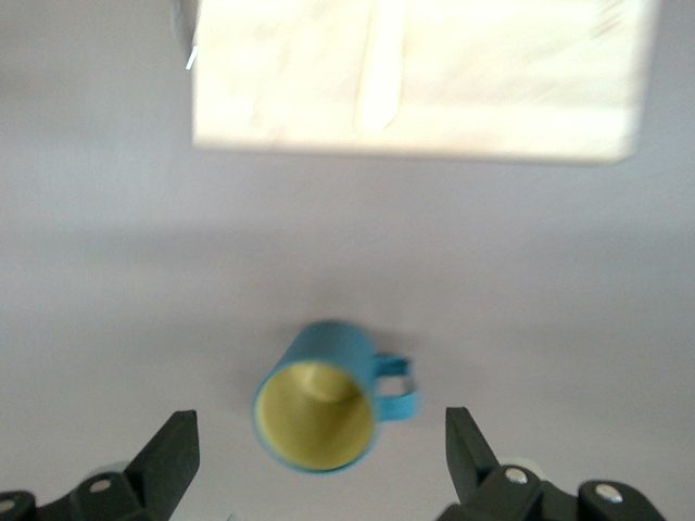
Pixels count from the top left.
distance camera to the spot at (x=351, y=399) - 35.4 cm
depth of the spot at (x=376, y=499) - 38.2 cm
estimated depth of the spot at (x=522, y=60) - 30.7 cm
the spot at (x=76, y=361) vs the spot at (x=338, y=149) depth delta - 5.5 cm
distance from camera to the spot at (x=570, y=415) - 35.9 cm
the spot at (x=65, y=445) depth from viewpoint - 40.1 cm
